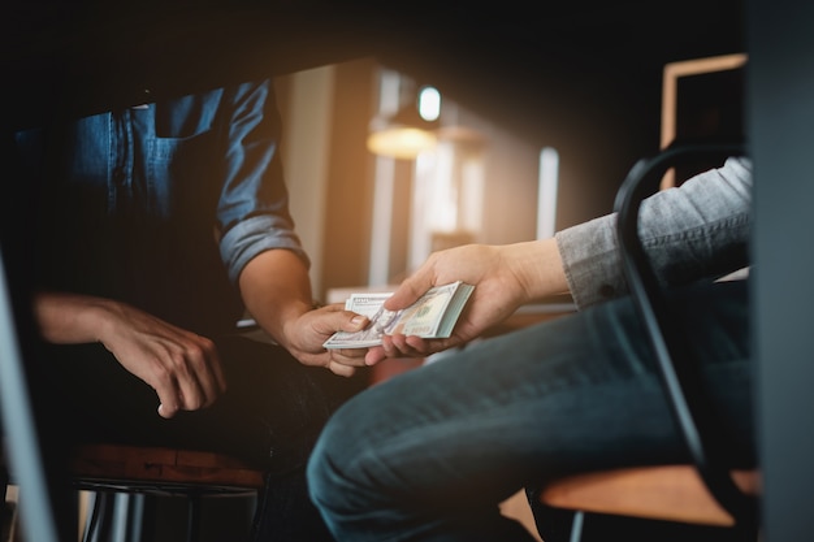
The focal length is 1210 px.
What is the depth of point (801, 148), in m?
0.91
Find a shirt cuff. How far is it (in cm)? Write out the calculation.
Pixel: (256, 243)
Edges: (220, 250), (295, 234)
Apparent size = sqrt((295 - 220)^2 + (250 - 234)^2) = 77 px
Physical size ≈ 10.1 cm
Depth = focal length * physical size / apparent size = 1210 * 10.1 / 77 = 158.7 cm
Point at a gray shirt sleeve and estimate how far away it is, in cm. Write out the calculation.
Pixel: (667, 235)
Edges: (566, 277), (750, 202)
Apparent size = sqrt((750 - 566)^2 + (277 - 202)^2) = 199 px
Physical size ≈ 18.7 cm
Depth = focal length * physical size / apparent size = 1210 * 18.7 / 199 = 113.7 cm
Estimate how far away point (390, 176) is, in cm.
551.0
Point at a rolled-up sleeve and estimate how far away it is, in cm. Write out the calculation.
Pixel: (254, 182)
Edges: (236, 281), (251, 83)
Apparent size = sqrt((251 - 236)^2 + (281 - 83)^2) = 199 px
Physical size ≈ 26.4 cm
Depth = focal length * physical size / apparent size = 1210 * 26.4 / 199 = 160.5 cm
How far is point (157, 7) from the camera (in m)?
1.15
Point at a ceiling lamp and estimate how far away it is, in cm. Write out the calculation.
Pixel: (402, 134)
Edges: (368, 139), (437, 126)
Apparent size = sqrt((437 - 368)^2 + (139 - 126)^2) = 70 px
Physical size ≈ 28.7 cm
Depth = focal length * physical size / apparent size = 1210 * 28.7 / 70 = 496.1 cm
